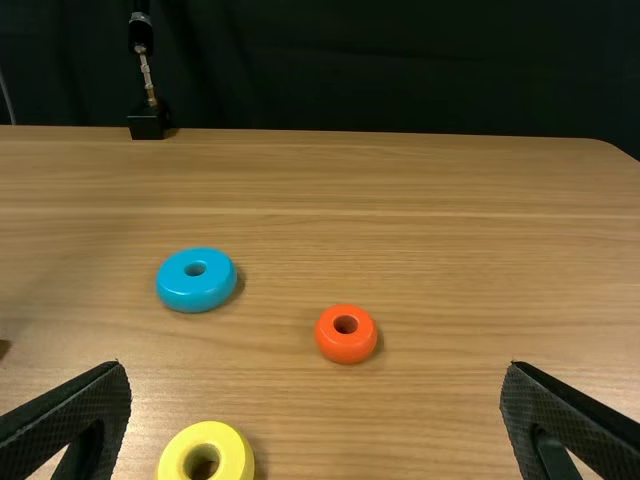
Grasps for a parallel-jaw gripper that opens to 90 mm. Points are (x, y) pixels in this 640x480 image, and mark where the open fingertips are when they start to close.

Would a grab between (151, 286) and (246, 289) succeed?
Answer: Yes

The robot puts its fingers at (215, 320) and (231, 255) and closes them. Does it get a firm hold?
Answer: No

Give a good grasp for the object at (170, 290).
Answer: [[144, 297], [248, 274]]

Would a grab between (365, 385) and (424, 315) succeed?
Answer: No

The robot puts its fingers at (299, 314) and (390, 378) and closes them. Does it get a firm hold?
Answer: Yes

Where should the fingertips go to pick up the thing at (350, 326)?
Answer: [[300, 335], [390, 347]]

